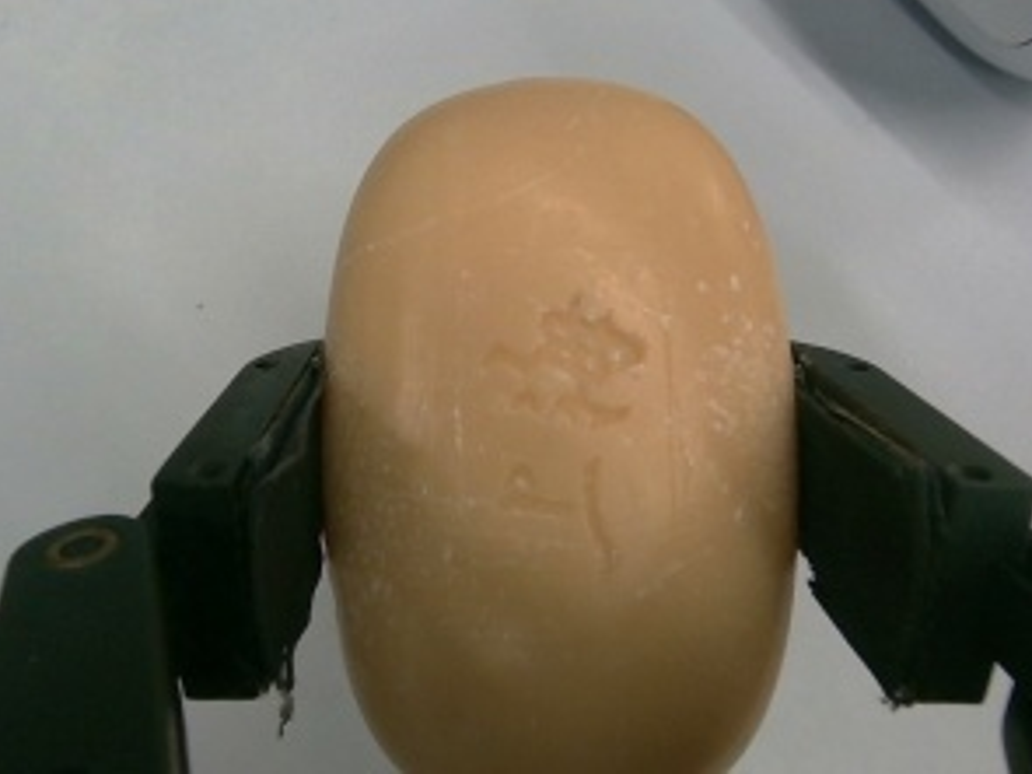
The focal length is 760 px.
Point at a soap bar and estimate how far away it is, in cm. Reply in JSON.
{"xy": [557, 369], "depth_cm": 7.2}
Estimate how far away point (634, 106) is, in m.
0.083
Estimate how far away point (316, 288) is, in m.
0.193
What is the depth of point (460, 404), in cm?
7.3
